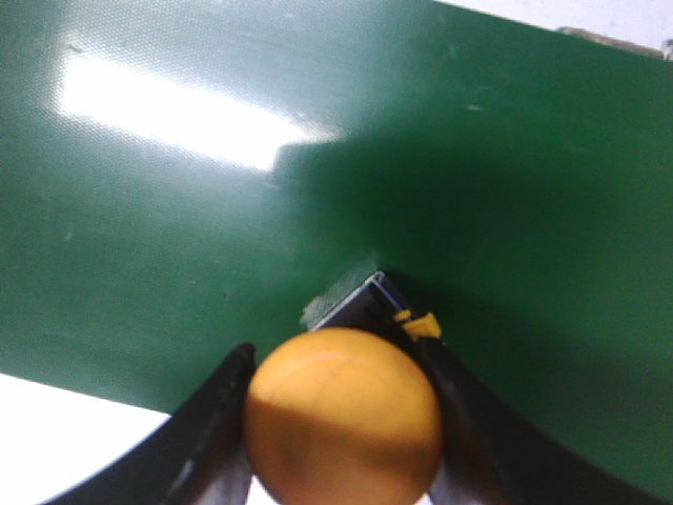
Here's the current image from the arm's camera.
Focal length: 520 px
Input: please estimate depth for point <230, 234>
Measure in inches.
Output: Approximately 6.5 inches.
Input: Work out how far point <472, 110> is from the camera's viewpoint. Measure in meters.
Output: I'd say 0.159 meters.
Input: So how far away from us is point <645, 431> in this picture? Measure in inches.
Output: It's about 6.8 inches away.
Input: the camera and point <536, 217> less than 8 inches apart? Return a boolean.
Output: true
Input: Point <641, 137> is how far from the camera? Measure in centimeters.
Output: It's about 16.0 centimeters away.
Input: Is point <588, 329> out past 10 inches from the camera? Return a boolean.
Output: false
